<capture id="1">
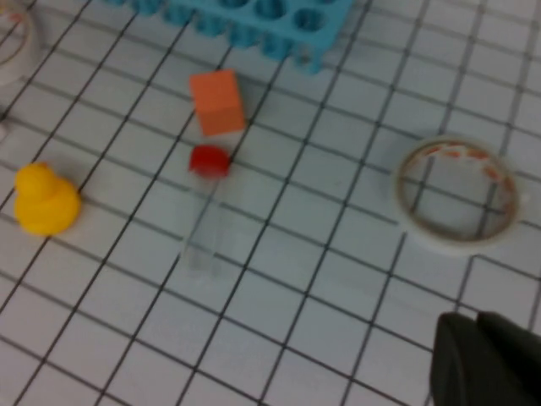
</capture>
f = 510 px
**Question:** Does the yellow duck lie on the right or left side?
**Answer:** left

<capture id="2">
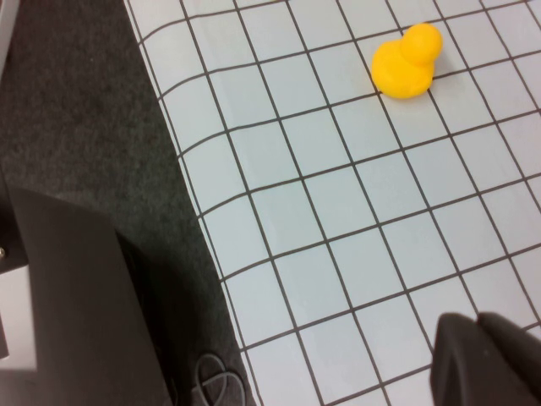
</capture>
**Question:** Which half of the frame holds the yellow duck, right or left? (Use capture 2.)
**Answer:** right

